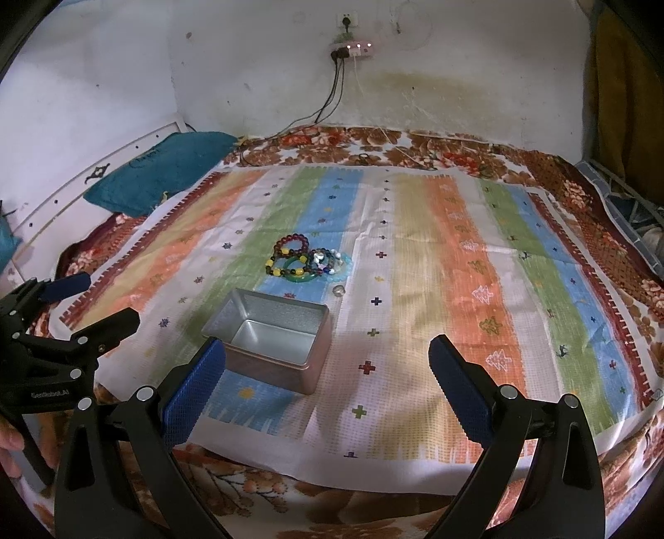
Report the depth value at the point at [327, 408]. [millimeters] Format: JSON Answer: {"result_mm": 261}
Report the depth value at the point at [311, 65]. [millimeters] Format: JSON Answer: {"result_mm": 826}
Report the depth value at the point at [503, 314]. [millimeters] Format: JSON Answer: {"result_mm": 345}
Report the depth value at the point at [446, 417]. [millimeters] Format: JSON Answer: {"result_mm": 239}
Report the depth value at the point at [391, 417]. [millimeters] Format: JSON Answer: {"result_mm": 247}
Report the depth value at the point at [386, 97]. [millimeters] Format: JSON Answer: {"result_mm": 865}
